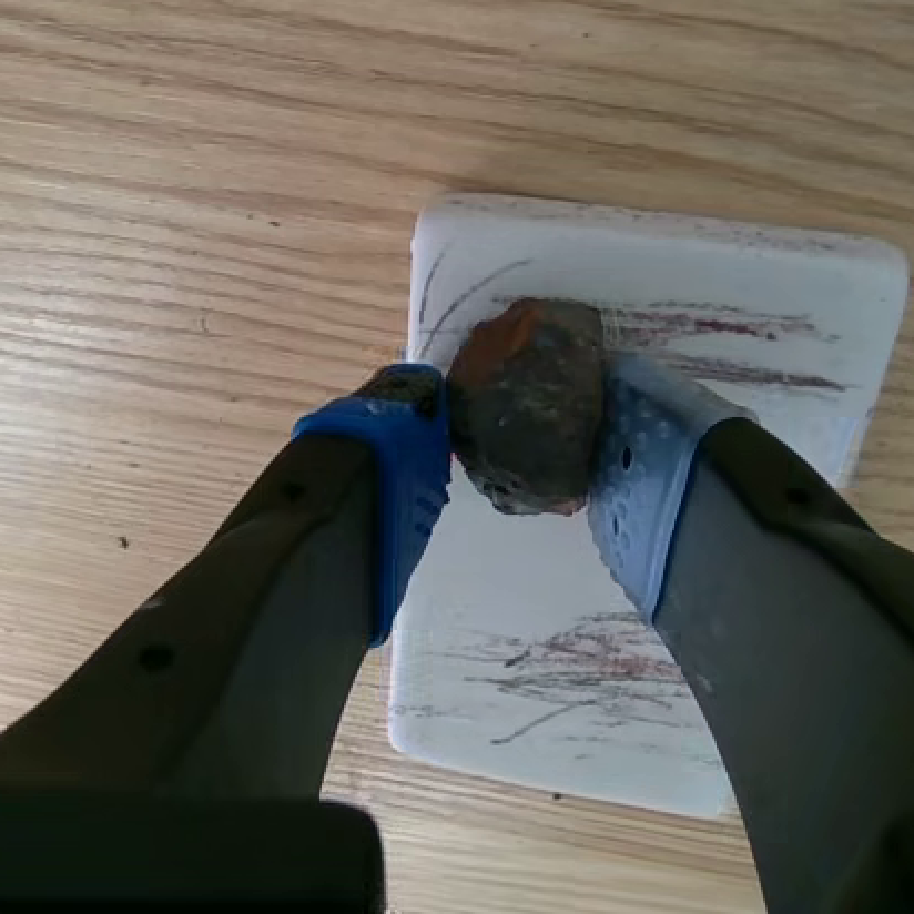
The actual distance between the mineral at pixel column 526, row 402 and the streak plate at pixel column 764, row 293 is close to 4 cm.
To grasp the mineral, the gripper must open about 2 cm.
